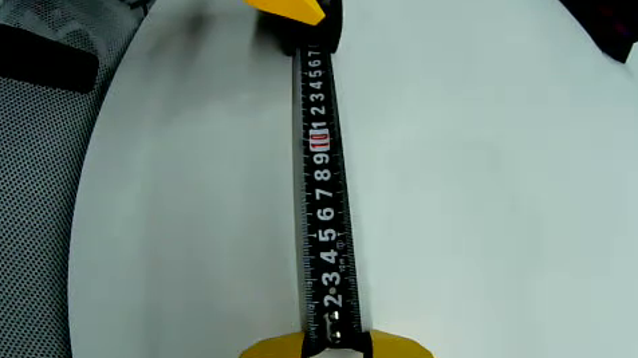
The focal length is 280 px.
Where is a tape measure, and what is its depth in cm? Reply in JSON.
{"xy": [331, 309], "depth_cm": 11.1}
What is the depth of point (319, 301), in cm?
11.2
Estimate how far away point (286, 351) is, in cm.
8.4
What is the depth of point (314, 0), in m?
0.14
